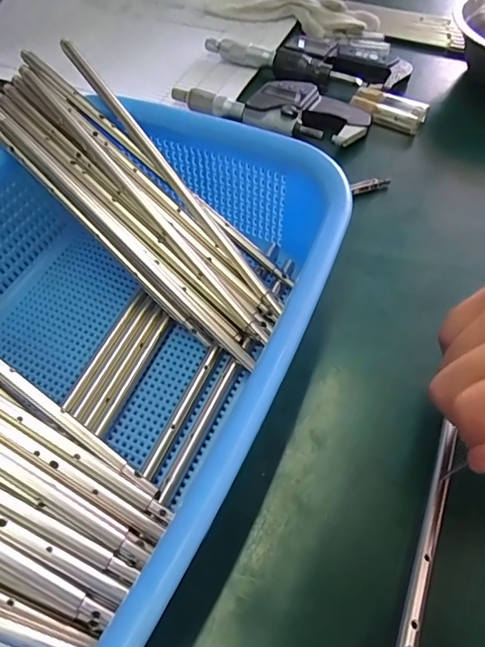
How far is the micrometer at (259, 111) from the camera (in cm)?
37.1
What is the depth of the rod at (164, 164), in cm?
26.7
